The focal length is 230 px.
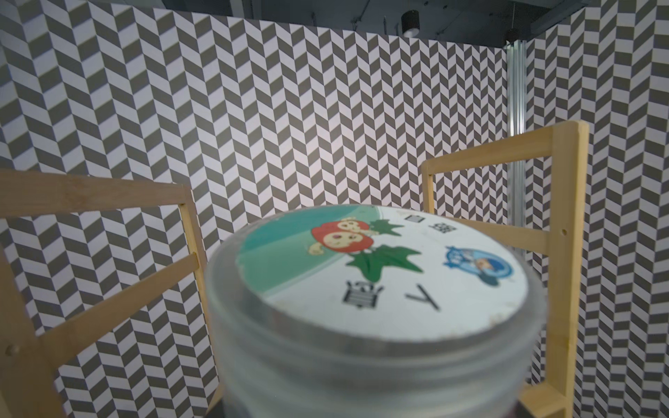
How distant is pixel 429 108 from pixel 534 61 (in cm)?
30.5

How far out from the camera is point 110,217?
1.225 feet

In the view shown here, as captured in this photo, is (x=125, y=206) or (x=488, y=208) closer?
(x=125, y=206)

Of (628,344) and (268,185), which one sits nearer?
(268,185)

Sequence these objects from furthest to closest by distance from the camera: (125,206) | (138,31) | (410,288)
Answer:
(138,31)
(125,206)
(410,288)

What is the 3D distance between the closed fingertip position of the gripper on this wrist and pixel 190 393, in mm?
511

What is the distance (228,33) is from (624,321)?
3.177ft

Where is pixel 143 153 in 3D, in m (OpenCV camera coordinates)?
(-0.347, -0.110, 0.387)

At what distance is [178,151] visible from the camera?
40.5 centimetres

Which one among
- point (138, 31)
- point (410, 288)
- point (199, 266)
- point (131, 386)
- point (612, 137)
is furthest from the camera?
point (612, 137)

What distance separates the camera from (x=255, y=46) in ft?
1.379

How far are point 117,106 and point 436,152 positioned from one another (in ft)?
2.044

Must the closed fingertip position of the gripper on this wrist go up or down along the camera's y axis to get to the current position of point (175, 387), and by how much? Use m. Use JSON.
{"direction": "down", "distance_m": 0.226}

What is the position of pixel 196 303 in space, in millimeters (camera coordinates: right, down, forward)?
(-287, 137, 428)

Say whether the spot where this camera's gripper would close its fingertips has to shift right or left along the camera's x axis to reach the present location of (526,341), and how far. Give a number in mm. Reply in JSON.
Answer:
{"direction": "right", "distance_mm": 41}

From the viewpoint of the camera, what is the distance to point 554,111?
579mm

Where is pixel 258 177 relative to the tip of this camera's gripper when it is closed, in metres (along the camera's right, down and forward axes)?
(-0.185, -0.134, 0.363)

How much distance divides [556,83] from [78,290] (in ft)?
3.375

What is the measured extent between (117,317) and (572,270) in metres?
0.357

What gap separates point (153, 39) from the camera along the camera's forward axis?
37.2cm

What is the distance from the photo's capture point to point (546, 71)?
1.897 ft

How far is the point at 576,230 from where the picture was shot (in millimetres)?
188

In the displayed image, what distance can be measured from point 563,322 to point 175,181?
21.93 inches

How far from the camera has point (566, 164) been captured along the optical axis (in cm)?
18.6

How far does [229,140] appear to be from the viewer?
0.431 m

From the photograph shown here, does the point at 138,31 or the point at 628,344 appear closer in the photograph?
the point at 138,31

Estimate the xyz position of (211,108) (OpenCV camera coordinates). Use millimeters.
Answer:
(-251, -191, 413)
